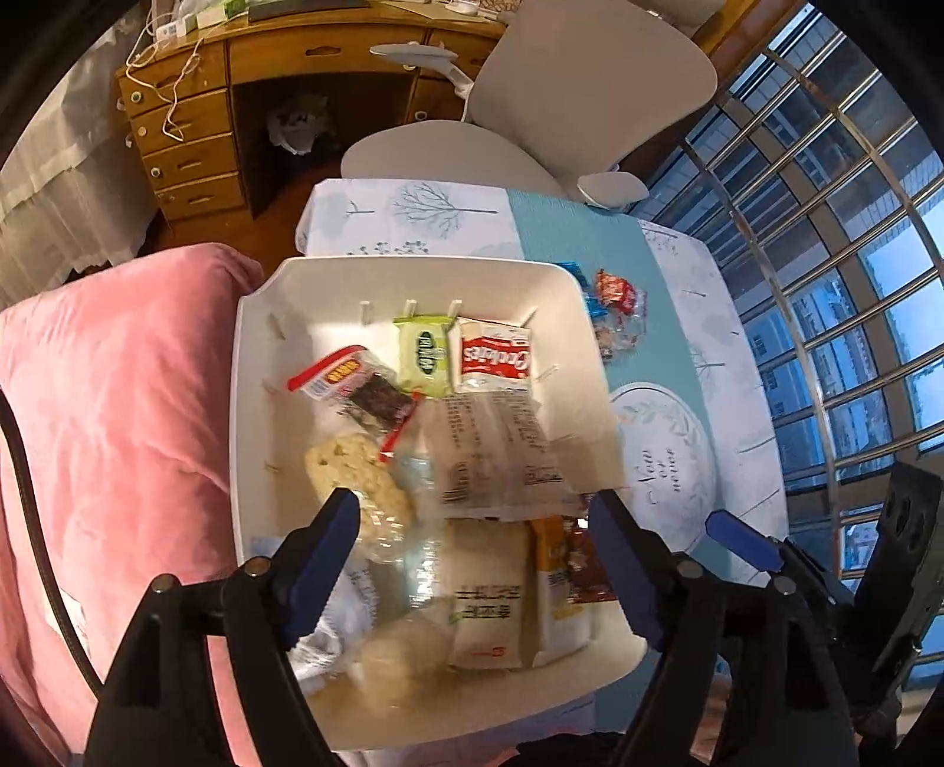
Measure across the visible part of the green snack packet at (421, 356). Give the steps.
Physical size ~ 3.9 cm
Edges: (399, 356), (447, 356)
Apparent size = 447 - 399 = 48 px
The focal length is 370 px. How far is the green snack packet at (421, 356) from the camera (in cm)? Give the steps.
Depth = focal length * physical size / apparent size = 370 * 3.9 / 48 = 30.1 cm
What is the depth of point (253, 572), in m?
0.069
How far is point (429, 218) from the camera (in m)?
0.364
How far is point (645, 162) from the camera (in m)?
0.719
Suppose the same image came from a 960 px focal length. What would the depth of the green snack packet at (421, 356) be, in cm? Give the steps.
Depth = focal length * physical size / apparent size = 960 * 3.9 / 48 = 78.0 cm
